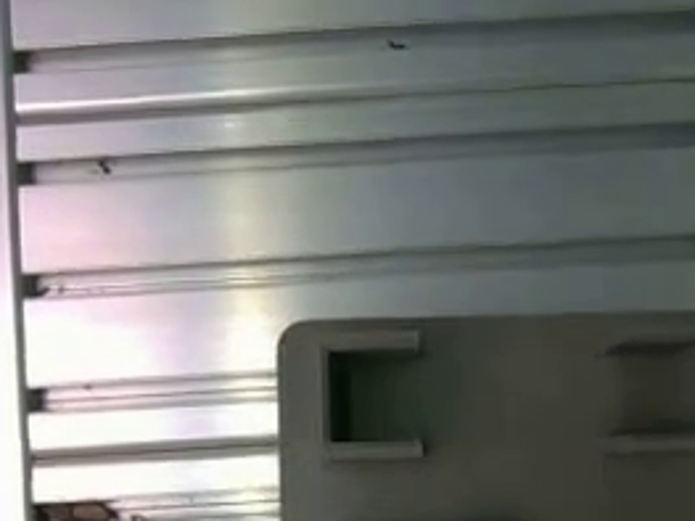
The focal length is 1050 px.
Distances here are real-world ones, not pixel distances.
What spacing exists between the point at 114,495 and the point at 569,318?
0.549 feet

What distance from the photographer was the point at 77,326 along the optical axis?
367 millimetres

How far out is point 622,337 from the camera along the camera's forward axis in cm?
31.9

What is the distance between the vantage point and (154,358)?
364 millimetres

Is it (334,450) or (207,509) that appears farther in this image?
(207,509)

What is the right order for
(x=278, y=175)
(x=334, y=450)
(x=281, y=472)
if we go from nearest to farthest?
(x=334, y=450)
(x=281, y=472)
(x=278, y=175)

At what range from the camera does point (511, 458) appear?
0.34 m

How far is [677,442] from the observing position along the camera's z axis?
30.9 centimetres

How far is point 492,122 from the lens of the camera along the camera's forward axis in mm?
373

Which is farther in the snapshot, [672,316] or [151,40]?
[151,40]

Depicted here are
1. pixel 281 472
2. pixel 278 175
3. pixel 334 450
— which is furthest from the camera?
pixel 278 175

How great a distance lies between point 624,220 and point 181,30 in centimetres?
16.9

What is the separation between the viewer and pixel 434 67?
1.237 feet

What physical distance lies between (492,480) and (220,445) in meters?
0.09

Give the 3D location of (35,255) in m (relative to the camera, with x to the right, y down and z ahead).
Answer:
(-0.108, -0.001, 0.372)

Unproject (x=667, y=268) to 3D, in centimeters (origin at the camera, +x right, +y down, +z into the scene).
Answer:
(11.1, 0.3, 36.0)

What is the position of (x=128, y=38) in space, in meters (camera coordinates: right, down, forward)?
(-0.076, -0.076, 0.384)

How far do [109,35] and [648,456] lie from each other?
237 mm

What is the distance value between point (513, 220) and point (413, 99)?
0.182ft

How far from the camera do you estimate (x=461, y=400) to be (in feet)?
1.15

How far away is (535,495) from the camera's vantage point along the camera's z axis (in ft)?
1.12

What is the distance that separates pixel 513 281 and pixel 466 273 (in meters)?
0.02

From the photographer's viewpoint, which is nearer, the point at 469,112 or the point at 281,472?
the point at 281,472
